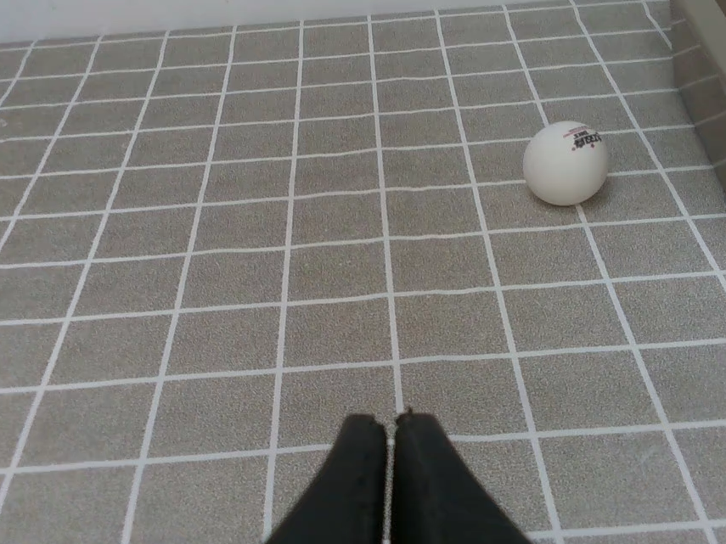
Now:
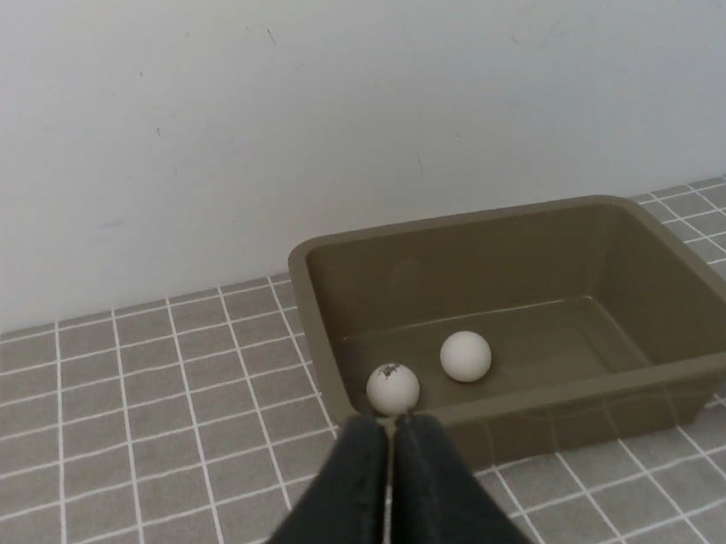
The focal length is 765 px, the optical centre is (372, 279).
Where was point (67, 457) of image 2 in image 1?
[302, 153]
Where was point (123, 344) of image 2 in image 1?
[378, 51]
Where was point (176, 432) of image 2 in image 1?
[440, 147]
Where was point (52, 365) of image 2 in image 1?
[295, 62]
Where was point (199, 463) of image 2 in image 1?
[471, 185]
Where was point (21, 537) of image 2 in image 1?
[238, 226]
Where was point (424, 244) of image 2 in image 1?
out of view
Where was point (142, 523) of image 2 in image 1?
[390, 237]
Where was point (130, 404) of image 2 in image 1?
[383, 111]
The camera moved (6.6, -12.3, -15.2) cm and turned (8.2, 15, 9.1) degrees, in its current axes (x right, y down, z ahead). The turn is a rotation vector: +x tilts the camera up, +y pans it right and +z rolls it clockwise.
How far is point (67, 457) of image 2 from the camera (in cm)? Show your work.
Match in image 1: (302, 153)
Lens distortion: small
Corrected for the turn = (302, 153) rotated by (-8.2, -15, -9.1) degrees = (81, 289)
Parallax in y = 289 − 457 = -168 px
Pixels from centre = 289 − 279 = 10 px
Depth = (focal length × move down − pixels from centre × move ahead) ÷ parallax = (765 × (-12.3) − 10 × (-15.2)) ÷ (-168) = (-9409.5 − (-152)) ÷ (-168) = -9257.5 ÷ (-168) = 55.1 cm
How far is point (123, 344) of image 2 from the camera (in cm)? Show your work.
Match in image 1: (378, 51)
Lens distortion: small
Corrected for the turn = (378, 51) rotated by (-8.2, -15, -9.1) degrees = (149, 178)
Parallax in y = 178 − 344 = -166 px
Pixels from centre = 178 − 279 = -101 px
Depth = (focal length × move down − pixels from centre × move ahead) ÷ parallax = (765 × (-12.3) − (-101) × (-15.2)) ÷ (-166) = (-9409.5 − 1535.2) ÷ (-166) = -10944.7 ÷ (-166) = 65.9 cm
